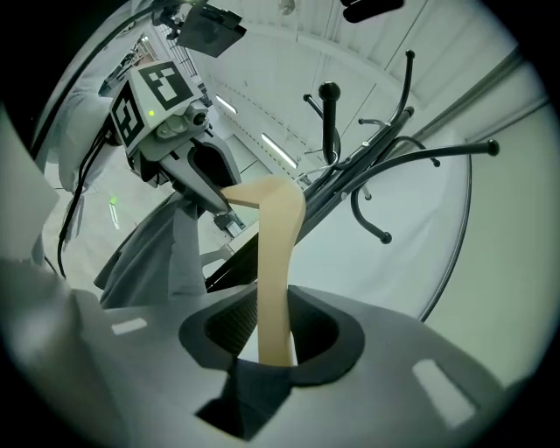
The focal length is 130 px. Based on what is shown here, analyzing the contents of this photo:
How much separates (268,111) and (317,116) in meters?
1.433

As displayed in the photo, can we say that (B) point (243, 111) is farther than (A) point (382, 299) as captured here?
Yes

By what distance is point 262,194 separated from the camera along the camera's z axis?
0.136 meters

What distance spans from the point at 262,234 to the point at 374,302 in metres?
0.341

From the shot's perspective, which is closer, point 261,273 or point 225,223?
point 261,273

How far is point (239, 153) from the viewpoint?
15.579 ft

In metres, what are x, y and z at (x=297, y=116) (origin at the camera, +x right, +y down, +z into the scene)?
(0.341, -1.926, 2.021)

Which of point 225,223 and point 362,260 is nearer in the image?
point 362,260

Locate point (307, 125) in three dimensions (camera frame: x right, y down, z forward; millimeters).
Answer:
(508, -1736, 2032)

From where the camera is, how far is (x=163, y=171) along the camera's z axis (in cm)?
13.3

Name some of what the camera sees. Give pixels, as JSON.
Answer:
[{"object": "cloth", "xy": [148, 255]}]

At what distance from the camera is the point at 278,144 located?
3.235 meters

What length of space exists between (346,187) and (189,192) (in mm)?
207

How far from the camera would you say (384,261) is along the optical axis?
1.098ft

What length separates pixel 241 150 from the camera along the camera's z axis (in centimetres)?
475.3

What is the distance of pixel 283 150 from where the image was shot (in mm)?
3018

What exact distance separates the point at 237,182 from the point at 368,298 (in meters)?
0.399

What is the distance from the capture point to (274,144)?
3.063m
